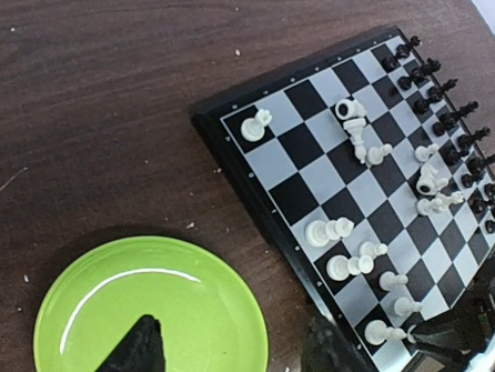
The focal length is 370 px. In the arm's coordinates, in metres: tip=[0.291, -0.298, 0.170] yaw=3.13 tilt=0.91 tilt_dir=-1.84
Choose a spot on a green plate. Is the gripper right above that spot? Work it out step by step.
Green plate: at (169, 279)
Where the gripper would land: (160, 314)
Error right in the picture ≈ 0.005 m
Error up in the picture ≈ 0.024 m
Picture right, in the arm's axes = (cos(yaw), sin(yaw)) = (cos(3.13), sin(3.13)) = (-1.000, 0.012)
Picture up, in the arm's axes = (-sin(yaw), cos(yaw)) = (-0.012, -1.000)
Move = error right · picture right + error up · picture up = 0.005 · (-1.000, 0.012) + 0.024 · (-0.012, -1.000) = (-0.005, -0.024) m
New position = tip + move = (0.291, -0.298) + (-0.005, -0.024) = (0.286, -0.322) m
Distance to move = √((-0.005)² + (-0.024)²) = 0.025 m
Lined up (within 0.02 m)? 0.025 ≥ 0.02, so no
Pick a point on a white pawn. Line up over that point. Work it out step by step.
White pawn: at (253, 129)
Where the gripper would land: (160, 314)
Error right in the picture ≈ 0.059 m
Error up in the picture ≈ 0.135 m
Picture right, in the arm's axes = (cos(yaw), sin(yaw)) = (cos(3.13), sin(3.13)) = (-1.000, 0.012)
Picture up, in the arm's axes = (-sin(yaw), cos(yaw)) = (-0.012, -1.000)
Move = error right · picture right + error up · picture up = 0.059 · (-1.000, 0.012) + 0.135 · (-0.012, -1.000) = (-0.061, -0.134) m
New position = tip + move = (0.291, -0.298) + (-0.061, -0.134) = (0.230, -0.432) m
Distance to move = √((-0.061)² + (-0.134)²) = 0.147 m
Lined up already (within 0.02 m)? 0.147 ≥ 0.02, so no
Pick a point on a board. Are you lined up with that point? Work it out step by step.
Board: at (294, 178)
Where the gripper would land: (160, 314)
Error right in the picture ≈ 0.094 m
Error up in the picture ≈ 0.101 m
Picture right, in the arm's axes = (cos(yaw), sin(yaw)) = (cos(3.13), sin(3.13)) = (-1.000, 0.012)
Picture up, in the arm's axes = (-sin(yaw), cos(yaw)) = (-0.012, -1.000)
Move = error right · picture right + error up · picture up = 0.094 · (-1.000, 0.012) + 0.101 · (-0.012, -1.000) = (-0.095, -0.100) m
New position = tip + move = (0.291, -0.298) + (-0.095, -0.100) = (0.196, -0.398) m
Distance to move = √((-0.095)² + (-0.100)²) = 0.138 m
Lined up (within 0.02 m)? 0.138 ≥ 0.02, so no
